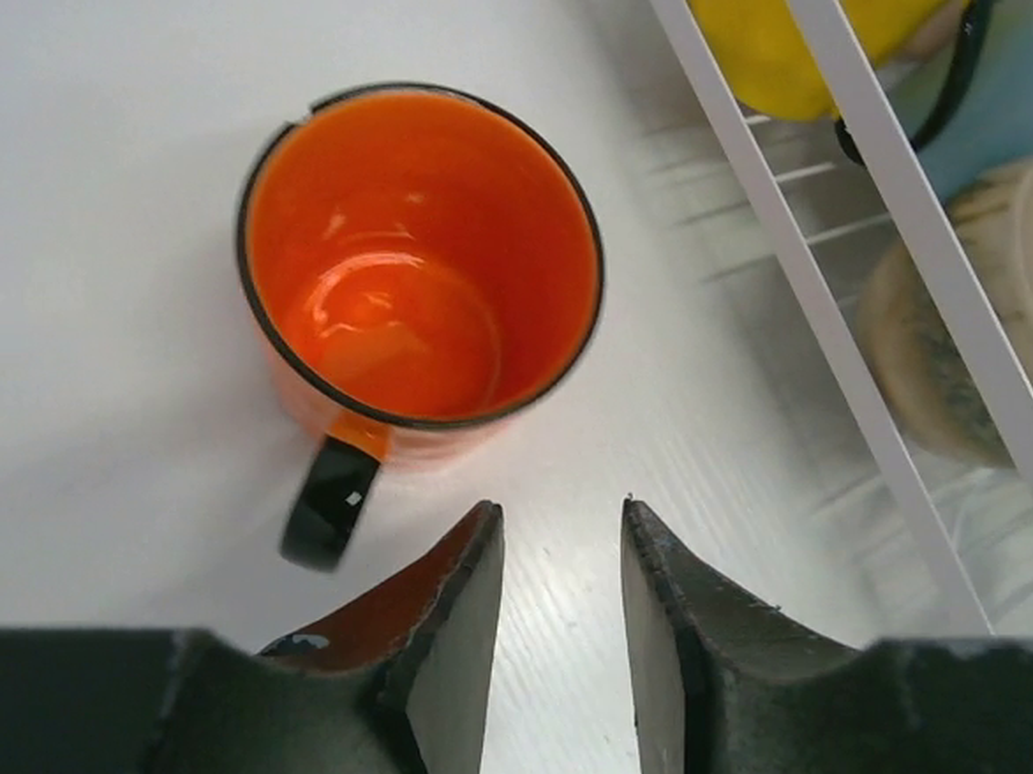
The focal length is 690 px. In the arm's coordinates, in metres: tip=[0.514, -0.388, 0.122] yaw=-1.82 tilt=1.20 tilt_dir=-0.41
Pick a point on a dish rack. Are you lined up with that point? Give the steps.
Dish rack: pixel (1019, 556)
Spot straight below the gripper: (466, 557)
Gap right in the image ≈ 0.262 m
Gap up in the image ≈ 0.011 m
Image right, in the arm's axes = (cos(yaw), sin(yaw)) = (cos(-1.82), sin(-1.82)) = (-0.247, -0.969)
Image up, in the arm's axes = (-sin(yaw), cos(yaw)) = (0.969, -0.247)
Move = gap right × image right + gap up × image up = 0.262 × (-0.247, -0.969) + 0.011 × (0.969, -0.247) = (-0.054, -0.257) m
Goal = tip + move = (0.514, -0.388) + (-0.054, -0.257) = (0.460, -0.645) m
Length of the move = √((-0.054)² + (-0.257)²) = 0.263 m
Lined up (within 0.02 m)? 0.263 ≥ 0.02, so no
